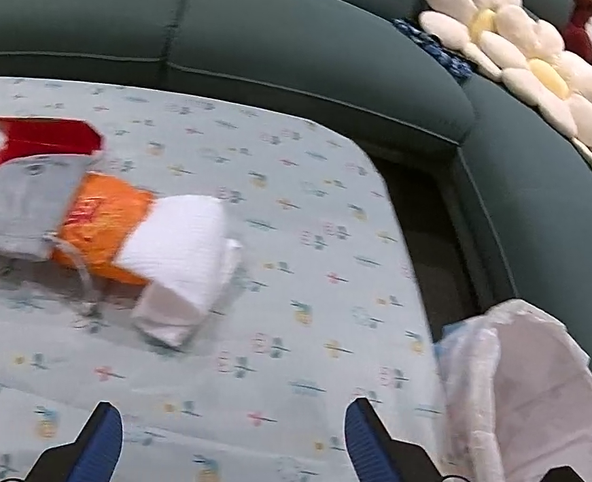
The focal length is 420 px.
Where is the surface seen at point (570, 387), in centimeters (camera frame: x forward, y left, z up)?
(38.6, -32.5, -15.1)

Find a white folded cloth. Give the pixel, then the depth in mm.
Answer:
(177, 261), 249 mm

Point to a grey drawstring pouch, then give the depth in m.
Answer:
(22,211), 0.232 m

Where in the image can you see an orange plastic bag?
(103,224)

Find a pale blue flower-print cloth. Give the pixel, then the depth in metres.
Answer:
[243,288], 0.299 metres

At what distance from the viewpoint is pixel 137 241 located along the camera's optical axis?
0.241 metres

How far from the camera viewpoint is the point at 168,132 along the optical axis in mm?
383

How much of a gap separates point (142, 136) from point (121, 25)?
1.581 feet

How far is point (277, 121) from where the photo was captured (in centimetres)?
45.9

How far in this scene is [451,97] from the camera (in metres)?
0.915

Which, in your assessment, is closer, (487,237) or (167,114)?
(167,114)

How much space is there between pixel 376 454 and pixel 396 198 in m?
1.195

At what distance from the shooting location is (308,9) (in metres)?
0.895

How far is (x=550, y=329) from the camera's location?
384mm

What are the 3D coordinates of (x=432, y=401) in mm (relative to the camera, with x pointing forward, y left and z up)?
(292, -108, -118)

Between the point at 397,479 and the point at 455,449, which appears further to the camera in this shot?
the point at 455,449

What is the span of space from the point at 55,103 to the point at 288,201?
0.258m

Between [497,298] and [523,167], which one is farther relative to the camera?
[523,167]

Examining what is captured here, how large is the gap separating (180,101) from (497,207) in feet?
2.121

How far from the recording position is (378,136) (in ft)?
3.048

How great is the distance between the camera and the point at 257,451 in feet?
0.743
